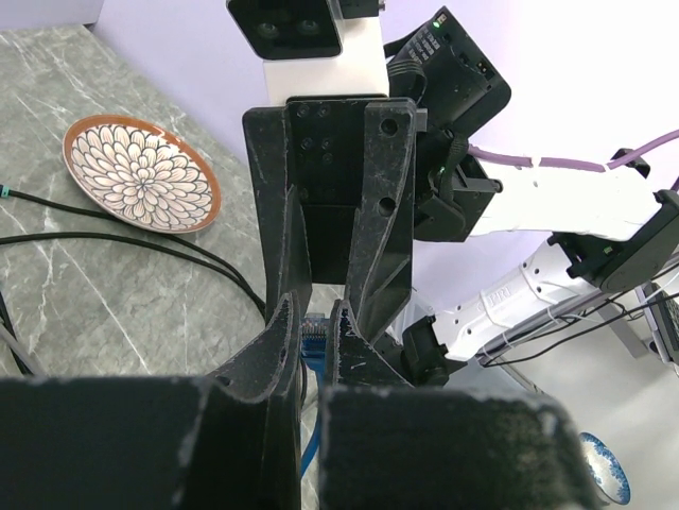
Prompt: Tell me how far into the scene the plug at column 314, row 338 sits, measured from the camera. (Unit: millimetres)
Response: 105 mm.

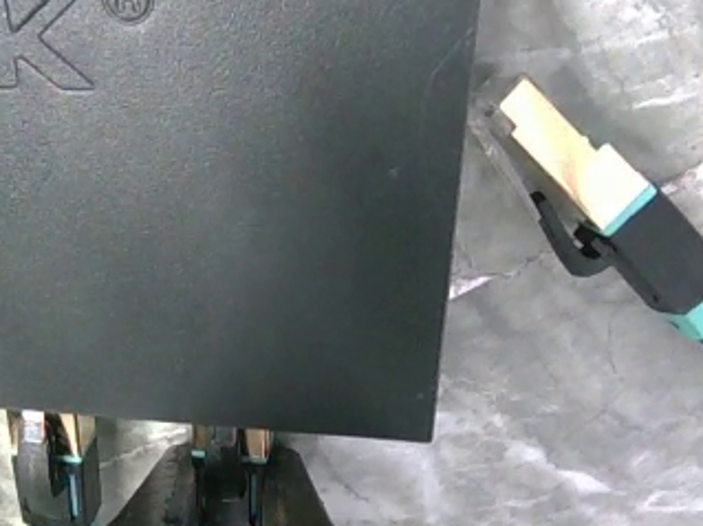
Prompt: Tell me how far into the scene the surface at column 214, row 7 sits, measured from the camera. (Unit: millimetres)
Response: 90 mm.

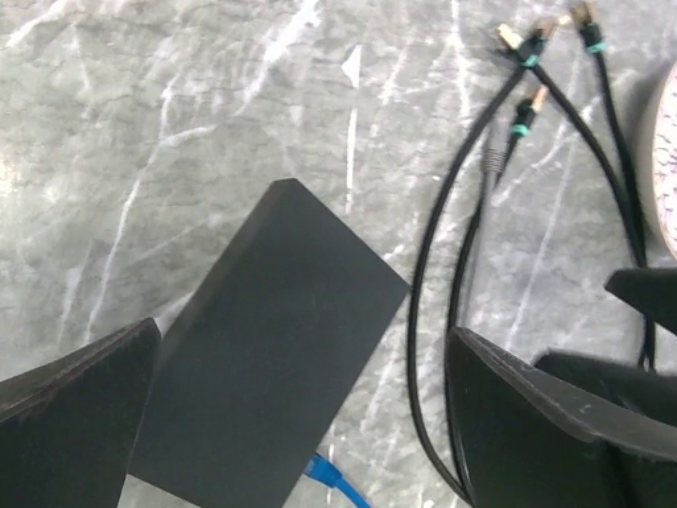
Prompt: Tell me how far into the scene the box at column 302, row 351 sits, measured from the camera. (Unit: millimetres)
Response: 267 mm.

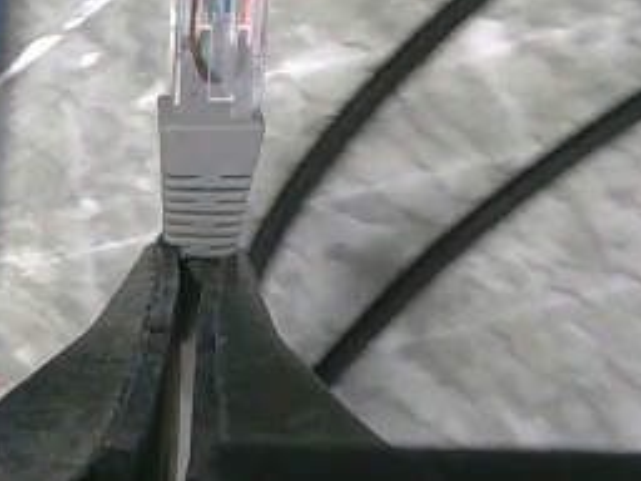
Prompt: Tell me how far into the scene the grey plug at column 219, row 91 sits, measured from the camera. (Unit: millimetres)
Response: 125 mm.

